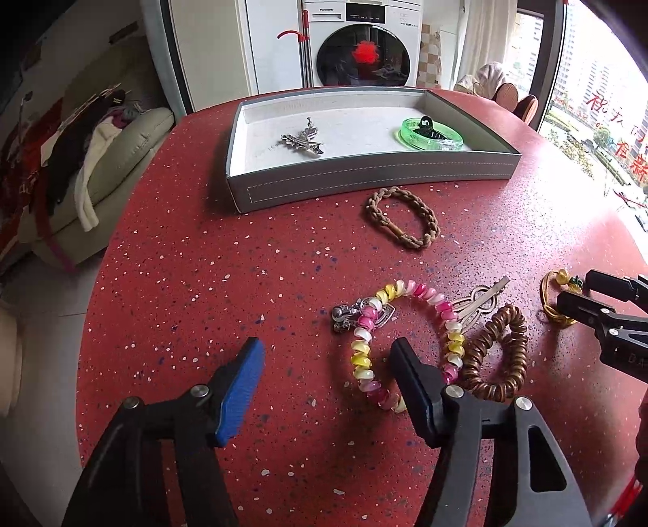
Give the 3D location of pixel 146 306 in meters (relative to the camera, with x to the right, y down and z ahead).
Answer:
(-0.130, 0.021, 0.145)

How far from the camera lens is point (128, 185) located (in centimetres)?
64.7

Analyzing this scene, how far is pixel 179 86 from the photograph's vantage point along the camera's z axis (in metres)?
0.666

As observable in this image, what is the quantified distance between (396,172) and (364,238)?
67 millimetres

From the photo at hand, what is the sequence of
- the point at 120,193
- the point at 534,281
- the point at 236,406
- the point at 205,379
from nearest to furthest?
the point at 236,406
the point at 205,379
the point at 534,281
the point at 120,193

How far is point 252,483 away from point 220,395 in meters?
0.063

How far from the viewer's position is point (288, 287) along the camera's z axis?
5.82 inches

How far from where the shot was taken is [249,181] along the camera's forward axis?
16.0cm

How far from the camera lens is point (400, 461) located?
0.092m

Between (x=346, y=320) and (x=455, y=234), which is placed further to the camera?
(x=455, y=234)

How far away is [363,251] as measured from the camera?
0.525 feet

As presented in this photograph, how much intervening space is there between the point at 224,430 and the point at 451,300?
0.443ft

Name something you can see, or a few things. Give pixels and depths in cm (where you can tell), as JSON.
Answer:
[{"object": "green bangle", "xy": [429, 136]}, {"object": "silver brooch", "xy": [304, 140], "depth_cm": 22.6}, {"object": "grey tray", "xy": [365, 178], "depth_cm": 18.3}, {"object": "brown spiral hair tie", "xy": [498, 357]}, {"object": "silver charm", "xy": [352, 314], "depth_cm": 13.2}, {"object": "pink-yellow bead bracelet", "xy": [405, 337]}]

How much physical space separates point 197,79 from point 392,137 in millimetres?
961

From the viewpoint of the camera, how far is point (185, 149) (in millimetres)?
277

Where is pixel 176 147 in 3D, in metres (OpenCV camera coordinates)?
(-0.225, -0.194, 0.287)

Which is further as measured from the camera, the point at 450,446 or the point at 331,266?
the point at 331,266

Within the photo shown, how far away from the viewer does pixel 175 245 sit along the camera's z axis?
6.87 inches
